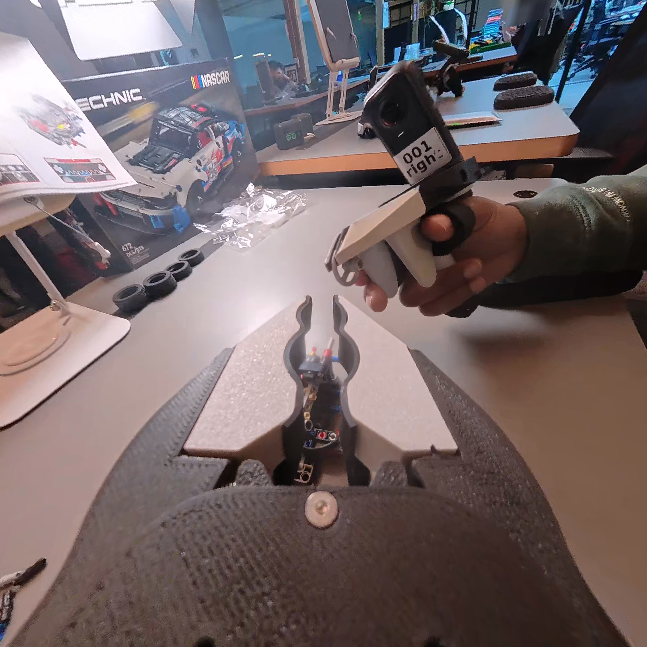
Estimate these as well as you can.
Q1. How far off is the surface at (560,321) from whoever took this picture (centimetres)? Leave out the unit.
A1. 26.1

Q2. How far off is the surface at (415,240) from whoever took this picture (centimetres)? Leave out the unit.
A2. 17.3

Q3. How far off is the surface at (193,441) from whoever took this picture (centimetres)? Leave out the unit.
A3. 6.5

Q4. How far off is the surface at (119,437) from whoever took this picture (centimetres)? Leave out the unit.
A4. 25.0

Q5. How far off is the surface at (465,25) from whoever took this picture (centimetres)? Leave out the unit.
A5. 306.6

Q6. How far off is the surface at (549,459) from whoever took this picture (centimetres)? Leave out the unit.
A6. 18.1

